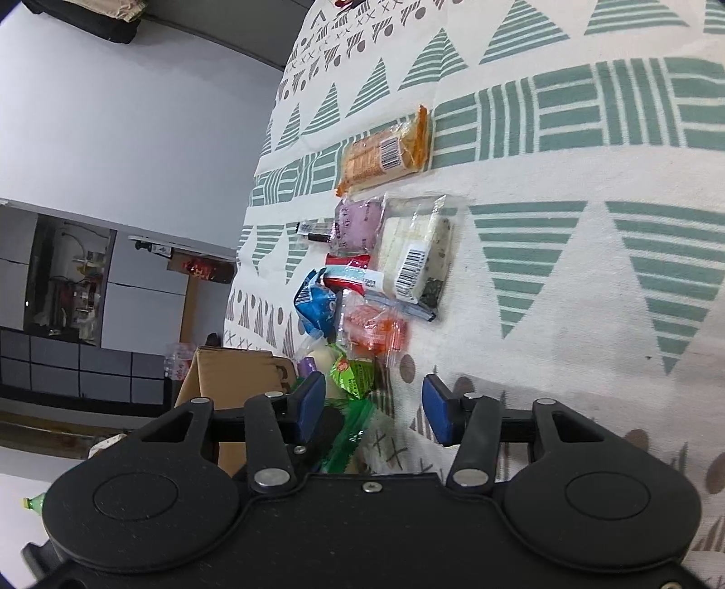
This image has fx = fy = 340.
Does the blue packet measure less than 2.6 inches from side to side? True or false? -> true
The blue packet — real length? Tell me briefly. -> Around 2.0 inches long.
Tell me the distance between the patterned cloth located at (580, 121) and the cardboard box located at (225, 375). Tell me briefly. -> Somewhere around 12.2 inches.
